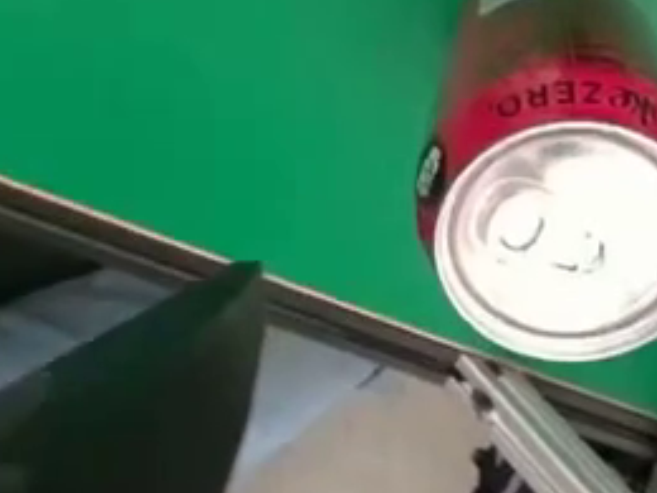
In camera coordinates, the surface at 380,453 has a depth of 1119 millimetres.
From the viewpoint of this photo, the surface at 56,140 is 319 millimetres away.
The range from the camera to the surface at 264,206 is 317 millimetres.
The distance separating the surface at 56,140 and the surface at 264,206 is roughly 80 millimetres.
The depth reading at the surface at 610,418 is 341 millimetres.
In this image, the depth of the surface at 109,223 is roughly 335 millimetres.
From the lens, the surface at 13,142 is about 324 millimetres away.
